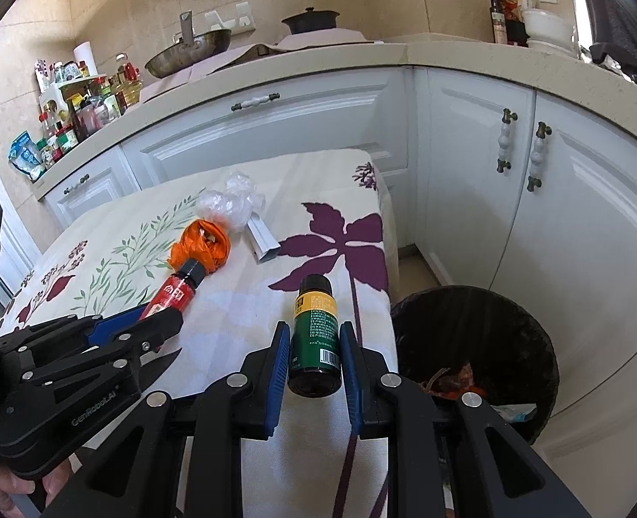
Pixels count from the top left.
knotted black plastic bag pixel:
Not in the image.
